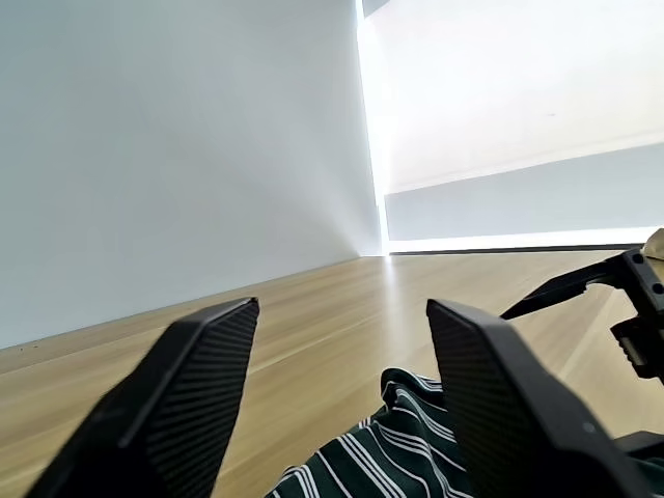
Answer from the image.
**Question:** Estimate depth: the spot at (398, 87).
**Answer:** Its depth is about 922 mm.

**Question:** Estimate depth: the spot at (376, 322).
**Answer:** Its depth is about 428 mm.

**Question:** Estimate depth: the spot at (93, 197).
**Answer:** Its depth is about 582 mm.

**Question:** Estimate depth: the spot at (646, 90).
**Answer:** Its depth is about 606 mm.

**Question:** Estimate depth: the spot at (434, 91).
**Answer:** Its depth is about 871 mm.

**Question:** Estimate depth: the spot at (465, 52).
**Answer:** Its depth is about 808 mm.

